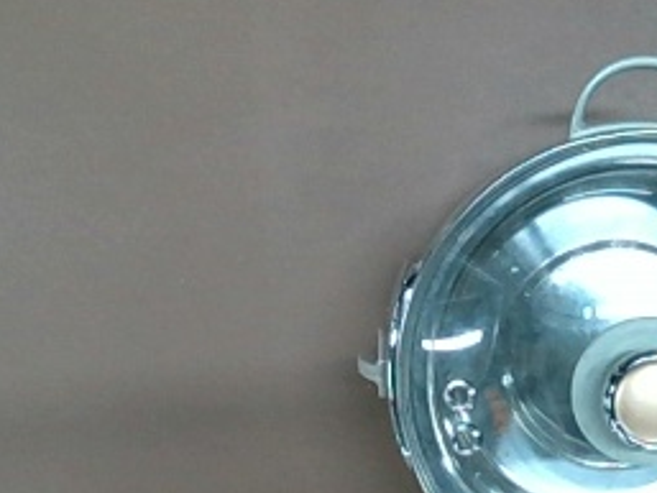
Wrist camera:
Distance of the surface at (645,310) from the lens? The distance from the camera to the surface at (645,310) is 0.546 m.
Distance of the surface at (19,246) from the lens? The distance from the camera to the surface at (19,246) is 0.648 m.
Distance of the surface at (596,195) from the lens? The distance from the camera to the surface at (596,195) is 0.532 m.
Distance of the surface at (241,409) from the lens? The distance from the camera to the surface at (241,409) is 0.628 m.
Distance of the surface at (152,361) from the lens? The distance from the camera to the surface at (152,361) is 0.636 m.
Distance of the surface at (377,318) from the lens? The distance from the camera to the surface at (377,318) is 0.613 m.
